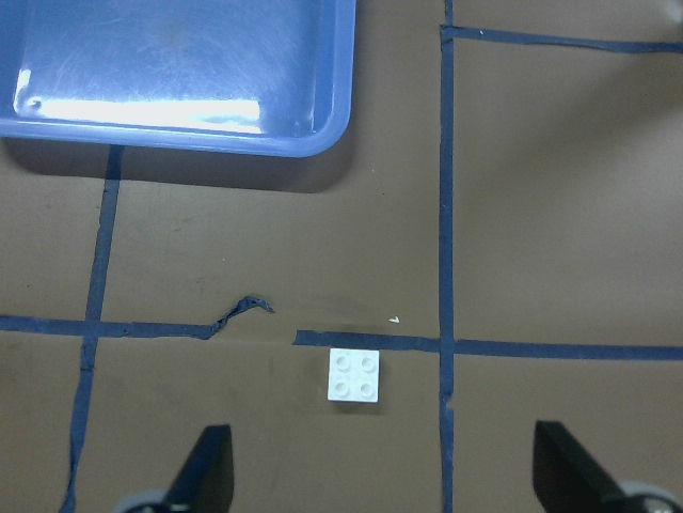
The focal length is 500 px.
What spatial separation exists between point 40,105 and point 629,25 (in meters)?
0.46

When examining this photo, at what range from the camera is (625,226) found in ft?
1.20

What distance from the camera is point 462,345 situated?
1.116 feet

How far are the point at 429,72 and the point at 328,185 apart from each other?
0.12 meters

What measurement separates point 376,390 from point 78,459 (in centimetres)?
19.2

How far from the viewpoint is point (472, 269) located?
1.152ft

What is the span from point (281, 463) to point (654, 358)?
0.27m

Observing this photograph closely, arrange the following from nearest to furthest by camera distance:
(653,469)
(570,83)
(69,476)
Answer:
1. (69,476)
2. (653,469)
3. (570,83)

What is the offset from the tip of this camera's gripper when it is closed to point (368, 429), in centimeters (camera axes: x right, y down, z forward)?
(0.5, 5.6, 16.6)

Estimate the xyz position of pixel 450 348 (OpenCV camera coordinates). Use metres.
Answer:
(0.073, 0.063, 0.339)

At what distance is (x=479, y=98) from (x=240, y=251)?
8.35 inches

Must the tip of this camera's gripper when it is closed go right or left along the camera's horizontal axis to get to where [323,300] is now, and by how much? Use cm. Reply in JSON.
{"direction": "left", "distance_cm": 2.5}

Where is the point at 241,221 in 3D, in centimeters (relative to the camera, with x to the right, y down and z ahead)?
(-7.1, -2.4, 34.7)

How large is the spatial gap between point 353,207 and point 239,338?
120 mm

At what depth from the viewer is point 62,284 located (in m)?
0.33

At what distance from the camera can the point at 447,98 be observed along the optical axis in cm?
37.5

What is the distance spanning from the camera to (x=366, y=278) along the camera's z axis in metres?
0.34

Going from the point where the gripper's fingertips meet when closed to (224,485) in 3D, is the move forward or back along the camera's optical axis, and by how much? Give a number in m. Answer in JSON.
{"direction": "back", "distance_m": 0.023}

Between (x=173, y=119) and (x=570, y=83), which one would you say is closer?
(x=173, y=119)

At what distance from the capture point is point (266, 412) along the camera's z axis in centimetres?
32.4

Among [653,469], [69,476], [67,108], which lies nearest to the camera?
[69,476]

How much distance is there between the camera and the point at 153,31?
1.212 feet

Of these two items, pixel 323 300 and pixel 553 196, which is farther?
pixel 553 196

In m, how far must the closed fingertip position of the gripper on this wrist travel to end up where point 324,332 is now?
0.18

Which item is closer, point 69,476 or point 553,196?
point 69,476

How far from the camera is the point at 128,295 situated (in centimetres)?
33.3

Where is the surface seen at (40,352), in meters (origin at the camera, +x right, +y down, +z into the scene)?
(-0.198, 0.062, 0.323)
